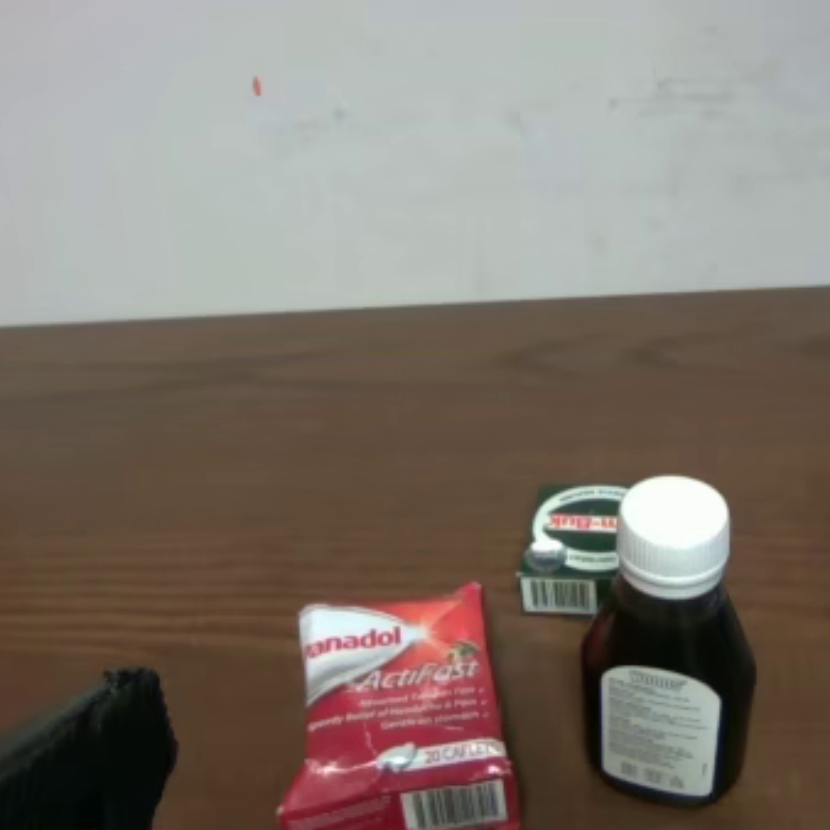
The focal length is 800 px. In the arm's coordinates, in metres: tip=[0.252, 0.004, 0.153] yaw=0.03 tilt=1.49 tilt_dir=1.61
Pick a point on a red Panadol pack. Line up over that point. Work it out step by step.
Red Panadol pack: at (403, 784)
Where the gripper would land: below the image
Gap right in the image ≈ -0.042 m
Gap up in the image ≈ 0.083 m
Image right, in the arm's axes = (cos(yaw), sin(yaw)) = (cos(0.03), sin(0.03)) = (1.000, 0.030)
Image up, in the arm's axes = (-sin(yaw), cos(yaw)) = (-0.030, 1.000)
Move = gap right × image right + gap up × image up = -0.042 × (1.000, 0.030) + 0.083 × (-0.030, 1.000) = (-0.044, 0.082) m
Target = tip + move = (0.252, 0.004) + (-0.044, 0.082) = (0.208, 0.086) m
Length of the move = √((-0.044)² + 0.082²) = 0.093 m
Lined up before moving (within 0.02 m)? 0.093 ≥ 0.02, so no
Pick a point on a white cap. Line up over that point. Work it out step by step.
White cap: at (671, 509)
Where the gripper would land: below the image
Gap right in the image ≈ 0.037 m
Gap up in the image ≈ 0.107 m
Image right, in the arm's axes = (cos(yaw), sin(yaw)) = (cos(0.03), sin(0.03)) = (1.000, 0.030)
Image up, in the arm's axes = (-sin(yaw), cos(yaw)) = (-0.030, 1.000)
Move = gap right × image right + gap up × image up = 0.037 × (1.000, 0.030) + 0.107 × (-0.030, 1.000) = (0.034, 0.108) m
Target = tip + move = (0.252, 0.004) + (0.034, 0.108) = (0.286, 0.112) m
Length of the move = √(0.034² + 0.108²) = 0.113 m
Lined up before moving (within 0.02 m)? 0.113 ≥ 0.02, so no
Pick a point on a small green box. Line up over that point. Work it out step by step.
Small green box: at (566, 570)
Where the gripper would land: below the image
Gap right in the image ≈ 0.010 m
Gap up in the image ≈ 0.183 m
Image right, in the arm's axes = (cos(yaw), sin(yaw)) = (cos(0.03), sin(0.03)) = (1.000, 0.030)
Image up, in the arm's axes = (-sin(yaw), cos(yaw)) = (-0.030, 1.000)
Move = gap right × image right + gap up × image up = 0.010 × (1.000, 0.030) + 0.183 × (-0.030, 1.000) = (0.005, 0.183) m
Target = tip + move = (0.252, 0.004) + (0.005, 0.183) = (0.257, 0.187) m
Length of the move = √(0.005² + 0.183²) = 0.183 m
Lined up before moving (within 0.02 m)? 0.183 ≥ 0.02, so no
